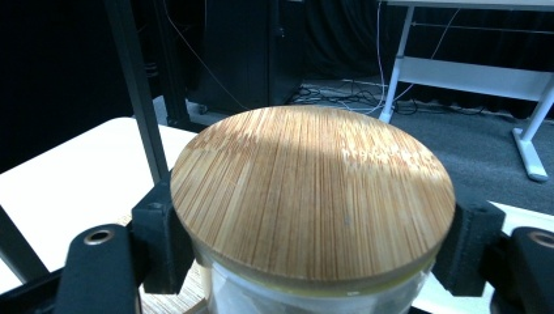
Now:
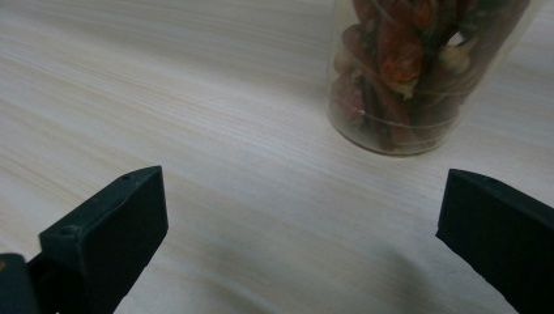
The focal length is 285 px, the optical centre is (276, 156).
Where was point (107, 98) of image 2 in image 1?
out of view
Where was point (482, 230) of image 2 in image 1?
on the gripper
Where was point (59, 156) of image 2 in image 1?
out of view
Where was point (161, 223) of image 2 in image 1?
on the gripper
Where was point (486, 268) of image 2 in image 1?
on the gripper
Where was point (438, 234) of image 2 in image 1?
on the gripper
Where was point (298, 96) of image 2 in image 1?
out of view
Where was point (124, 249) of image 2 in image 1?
on the gripper
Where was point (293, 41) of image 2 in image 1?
out of view
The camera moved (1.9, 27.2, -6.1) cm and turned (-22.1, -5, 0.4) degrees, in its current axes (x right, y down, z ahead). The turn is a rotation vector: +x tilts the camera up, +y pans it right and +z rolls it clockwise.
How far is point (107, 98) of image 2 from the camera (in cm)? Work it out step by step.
Same point in image 1: out of view, so can't triangulate
Depth by eye ≈ 16.7 cm
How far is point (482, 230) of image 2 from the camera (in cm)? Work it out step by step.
Same point in image 1: it moves with the camera, so can't triangulate
Depth by eye ≈ 7.2 cm
